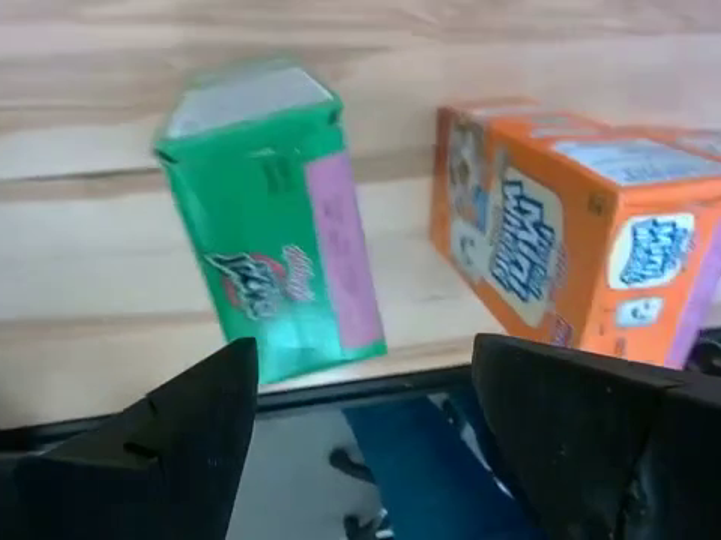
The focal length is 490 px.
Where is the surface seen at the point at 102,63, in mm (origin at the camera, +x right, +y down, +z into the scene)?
(-103, -83, 186)

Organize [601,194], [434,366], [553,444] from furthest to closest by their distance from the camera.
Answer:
[434,366] → [601,194] → [553,444]

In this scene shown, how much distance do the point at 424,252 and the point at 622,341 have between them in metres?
0.126

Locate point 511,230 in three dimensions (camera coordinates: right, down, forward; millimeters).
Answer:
(54, -14, 182)

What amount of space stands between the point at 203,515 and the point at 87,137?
7.24 inches

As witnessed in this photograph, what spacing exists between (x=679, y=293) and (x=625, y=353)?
2.3cm

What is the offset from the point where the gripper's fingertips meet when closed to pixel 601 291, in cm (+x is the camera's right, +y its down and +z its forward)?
(6.6, -1.4, 3.2)

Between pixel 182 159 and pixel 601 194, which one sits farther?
pixel 601 194

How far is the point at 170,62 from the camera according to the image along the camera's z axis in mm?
191

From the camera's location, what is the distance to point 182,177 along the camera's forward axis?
10.0 cm

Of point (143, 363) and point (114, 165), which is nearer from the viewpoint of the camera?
point (114, 165)

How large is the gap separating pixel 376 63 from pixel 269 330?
0.140 metres

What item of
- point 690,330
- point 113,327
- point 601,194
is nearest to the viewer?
point 601,194

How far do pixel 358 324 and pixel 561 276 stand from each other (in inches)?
2.74

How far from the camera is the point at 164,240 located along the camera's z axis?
22.9 cm

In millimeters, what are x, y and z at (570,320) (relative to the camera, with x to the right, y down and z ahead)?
(64, 15, 154)

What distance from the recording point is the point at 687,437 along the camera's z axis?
0.182 feet

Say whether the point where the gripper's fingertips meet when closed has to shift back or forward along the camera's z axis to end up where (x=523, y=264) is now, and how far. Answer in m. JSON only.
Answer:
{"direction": "forward", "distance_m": 0.067}

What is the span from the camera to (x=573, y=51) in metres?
0.229

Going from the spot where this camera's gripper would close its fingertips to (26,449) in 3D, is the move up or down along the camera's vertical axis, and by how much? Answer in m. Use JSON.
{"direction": "down", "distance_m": 0.083}

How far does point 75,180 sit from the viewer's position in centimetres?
20.5

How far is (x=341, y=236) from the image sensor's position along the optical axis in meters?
0.114

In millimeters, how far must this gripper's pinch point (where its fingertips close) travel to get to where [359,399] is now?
197

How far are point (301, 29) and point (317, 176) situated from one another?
12.2 cm

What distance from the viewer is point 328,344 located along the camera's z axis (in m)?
0.129

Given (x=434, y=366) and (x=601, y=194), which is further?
(x=434, y=366)

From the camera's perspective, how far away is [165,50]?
189mm
